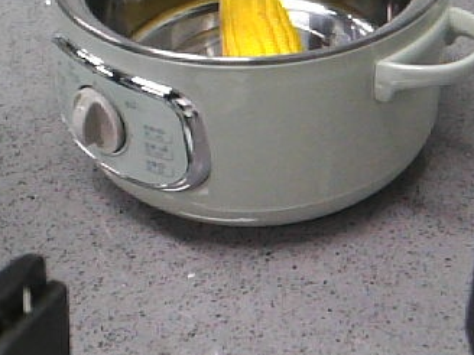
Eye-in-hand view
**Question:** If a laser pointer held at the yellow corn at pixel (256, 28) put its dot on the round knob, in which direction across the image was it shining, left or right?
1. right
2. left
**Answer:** 2. left

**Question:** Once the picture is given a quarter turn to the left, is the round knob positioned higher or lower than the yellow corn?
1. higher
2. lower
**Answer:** 2. lower

